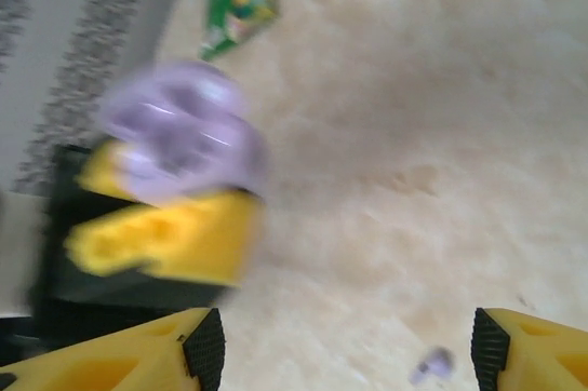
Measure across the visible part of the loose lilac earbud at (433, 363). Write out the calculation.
Physical span: about 2.8 cm
Edge pixels: (416, 367), (452, 360)
Apparent span = sqrt((452 - 416)^2 + (367 - 360)^2) = 37 px
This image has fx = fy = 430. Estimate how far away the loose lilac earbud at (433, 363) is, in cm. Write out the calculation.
Depth = focal length * physical span / apparent span = 430 * 2.8 / 37 = 32.5 cm
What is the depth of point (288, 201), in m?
0.44
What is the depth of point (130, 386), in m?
0.06
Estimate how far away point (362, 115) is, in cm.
42.0
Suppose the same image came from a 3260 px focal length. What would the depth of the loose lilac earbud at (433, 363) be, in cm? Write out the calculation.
Depth = focal length * physical span / apparent span = 3260 * 2.8 / 37 = 246.7 cm
